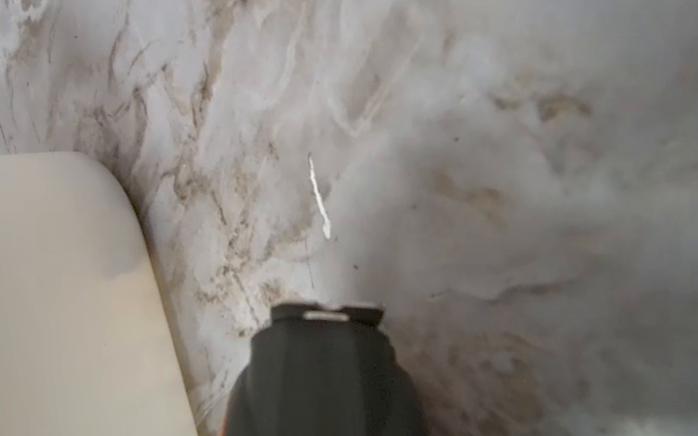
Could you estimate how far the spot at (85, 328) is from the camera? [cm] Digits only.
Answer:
16.8
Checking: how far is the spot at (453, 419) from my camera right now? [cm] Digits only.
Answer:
11.4
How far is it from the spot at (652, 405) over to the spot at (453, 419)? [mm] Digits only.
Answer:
40
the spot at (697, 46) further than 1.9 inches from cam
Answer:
Yes
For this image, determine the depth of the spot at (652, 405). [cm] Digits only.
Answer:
8.5
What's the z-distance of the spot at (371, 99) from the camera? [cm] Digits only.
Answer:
11.0
